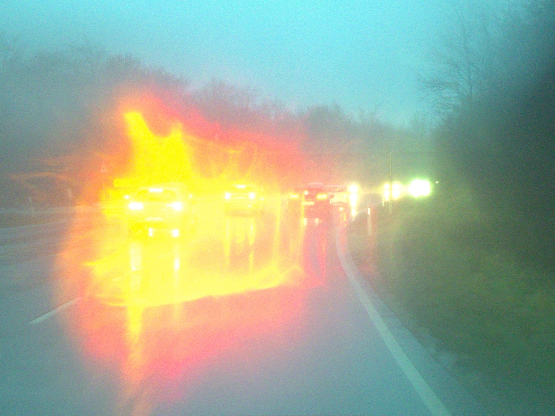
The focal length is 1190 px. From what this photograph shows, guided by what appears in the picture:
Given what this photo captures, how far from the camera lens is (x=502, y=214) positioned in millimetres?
34777

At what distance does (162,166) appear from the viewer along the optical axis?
75016 millimetres

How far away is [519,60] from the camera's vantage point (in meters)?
33.3

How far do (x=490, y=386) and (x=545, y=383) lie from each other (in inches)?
18.6

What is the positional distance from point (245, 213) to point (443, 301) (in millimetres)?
43266

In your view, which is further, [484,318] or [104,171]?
[104,171]

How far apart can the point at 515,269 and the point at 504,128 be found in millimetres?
13547

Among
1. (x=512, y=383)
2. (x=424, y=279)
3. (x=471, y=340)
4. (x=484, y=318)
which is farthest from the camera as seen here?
(x=424, y=279)

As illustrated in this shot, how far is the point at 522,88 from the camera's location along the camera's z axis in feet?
110

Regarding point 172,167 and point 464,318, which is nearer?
point 464,318

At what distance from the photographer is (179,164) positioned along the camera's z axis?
75.2 metres

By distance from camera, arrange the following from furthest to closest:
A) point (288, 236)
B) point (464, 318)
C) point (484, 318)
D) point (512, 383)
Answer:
point (288, 236), point (464, 318), point (484, 318), point (512, 383)

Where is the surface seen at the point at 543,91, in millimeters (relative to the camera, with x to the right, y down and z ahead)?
(7219, -3144, 32217)

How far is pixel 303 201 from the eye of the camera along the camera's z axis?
47.2m

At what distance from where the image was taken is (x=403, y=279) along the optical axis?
20888 millimetres

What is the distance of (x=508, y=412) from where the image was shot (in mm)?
8803

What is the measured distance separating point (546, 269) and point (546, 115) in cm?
948

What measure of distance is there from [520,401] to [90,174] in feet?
219

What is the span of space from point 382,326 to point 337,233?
3328 cm

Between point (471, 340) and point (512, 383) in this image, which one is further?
point (471, 340)

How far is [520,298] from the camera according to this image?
1688cm

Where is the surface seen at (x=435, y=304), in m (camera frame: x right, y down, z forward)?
(2.20, 1.34, 16.55)

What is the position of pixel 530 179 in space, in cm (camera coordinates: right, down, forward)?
(692, -79, 3246)
